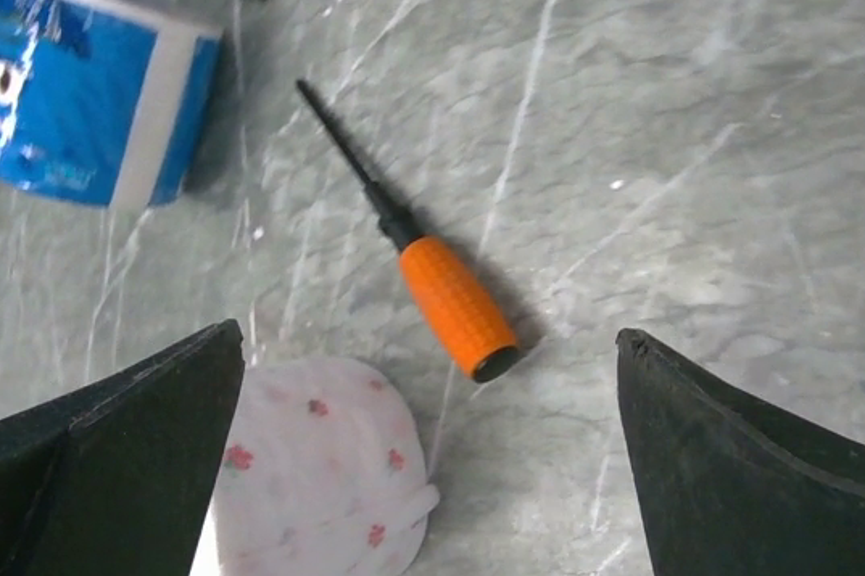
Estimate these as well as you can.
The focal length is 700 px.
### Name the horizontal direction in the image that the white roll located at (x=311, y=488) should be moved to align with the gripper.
right

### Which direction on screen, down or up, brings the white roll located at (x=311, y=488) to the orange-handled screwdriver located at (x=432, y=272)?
up

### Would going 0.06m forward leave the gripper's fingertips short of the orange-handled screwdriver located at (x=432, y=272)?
yes

